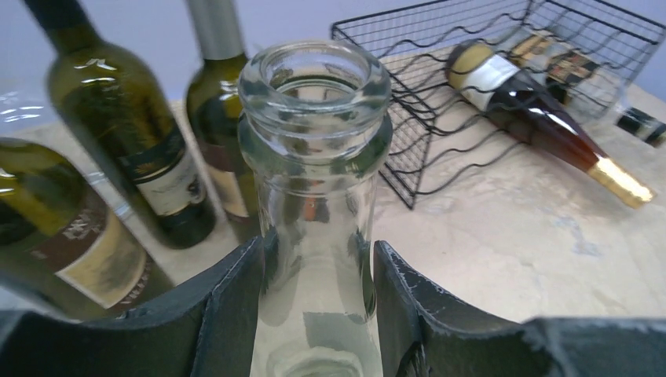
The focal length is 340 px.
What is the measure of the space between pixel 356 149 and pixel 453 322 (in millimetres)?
47

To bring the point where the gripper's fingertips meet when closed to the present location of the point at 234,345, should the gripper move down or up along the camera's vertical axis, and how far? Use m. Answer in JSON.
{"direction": "down", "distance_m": 0.019}

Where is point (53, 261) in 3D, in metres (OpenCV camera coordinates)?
(-0.170, 0.043, 0.200)

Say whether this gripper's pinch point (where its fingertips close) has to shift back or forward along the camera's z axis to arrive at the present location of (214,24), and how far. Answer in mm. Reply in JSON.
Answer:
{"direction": "forward", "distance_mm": 47}

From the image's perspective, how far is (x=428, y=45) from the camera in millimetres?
655

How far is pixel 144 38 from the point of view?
1.590 ft

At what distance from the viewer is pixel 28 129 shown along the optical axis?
299 mm

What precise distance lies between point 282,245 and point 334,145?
0.044 metres

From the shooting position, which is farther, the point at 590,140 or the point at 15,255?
the point at 590,140

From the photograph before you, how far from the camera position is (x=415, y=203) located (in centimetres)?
42.4

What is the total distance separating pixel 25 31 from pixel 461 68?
1.953 feet

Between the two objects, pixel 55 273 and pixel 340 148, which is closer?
pixel 340 148

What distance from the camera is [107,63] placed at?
23.4cm

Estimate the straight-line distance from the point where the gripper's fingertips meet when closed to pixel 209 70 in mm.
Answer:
144

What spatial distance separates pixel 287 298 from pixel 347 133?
2.77 inches

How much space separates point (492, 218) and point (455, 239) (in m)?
0.059

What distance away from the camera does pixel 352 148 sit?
0.089 m

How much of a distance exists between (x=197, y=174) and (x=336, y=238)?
0.268 meters

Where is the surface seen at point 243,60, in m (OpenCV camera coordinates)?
(-0.061, -0.085, 0.221)

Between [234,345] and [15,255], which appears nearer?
[234,345]

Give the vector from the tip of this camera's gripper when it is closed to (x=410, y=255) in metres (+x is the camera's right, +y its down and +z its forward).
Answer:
(0.089, 0.049, 0.229)

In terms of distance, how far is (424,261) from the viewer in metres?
0.373

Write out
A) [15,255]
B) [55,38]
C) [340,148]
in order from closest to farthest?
[340,148] < [15,255] < [55,38]

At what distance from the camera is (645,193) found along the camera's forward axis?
0.380 m

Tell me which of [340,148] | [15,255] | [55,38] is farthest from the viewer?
[55,38]

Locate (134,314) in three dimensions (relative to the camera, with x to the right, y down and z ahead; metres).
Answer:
(-0.043, 0.026, 0.071)

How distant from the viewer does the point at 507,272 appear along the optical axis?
36.6 cm
